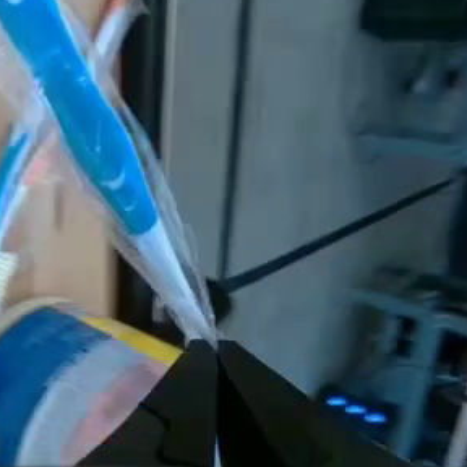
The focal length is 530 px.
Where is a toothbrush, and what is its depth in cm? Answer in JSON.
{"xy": [83, 99], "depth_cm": 9.7}
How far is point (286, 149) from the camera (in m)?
2.309
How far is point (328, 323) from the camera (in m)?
3.288
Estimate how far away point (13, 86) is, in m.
0.252
